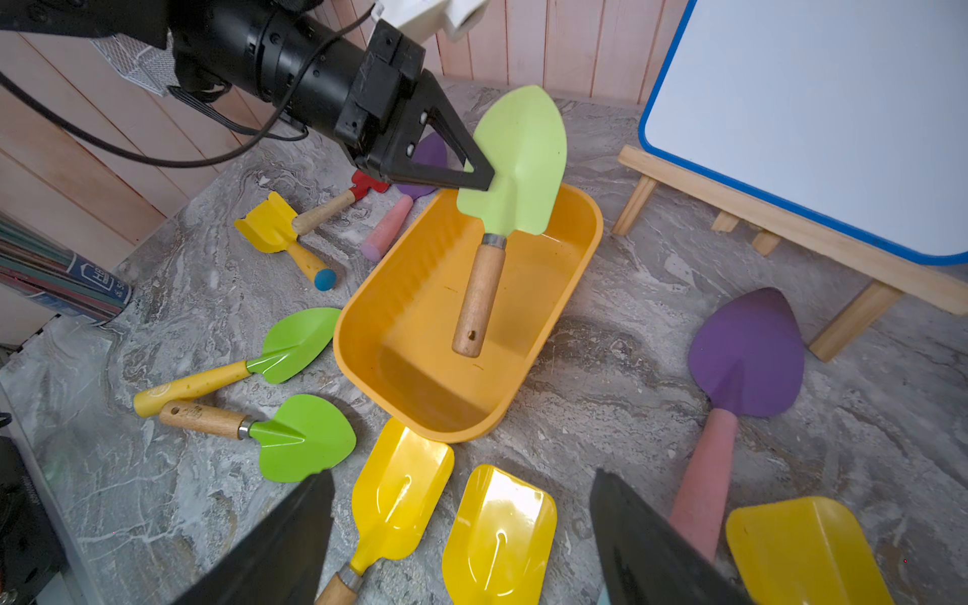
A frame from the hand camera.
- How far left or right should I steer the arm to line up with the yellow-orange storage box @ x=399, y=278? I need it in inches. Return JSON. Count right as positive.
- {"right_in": -2.7}
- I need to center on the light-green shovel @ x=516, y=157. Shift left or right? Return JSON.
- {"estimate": "right"}
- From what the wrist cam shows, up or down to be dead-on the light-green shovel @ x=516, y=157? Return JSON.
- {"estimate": "up"}
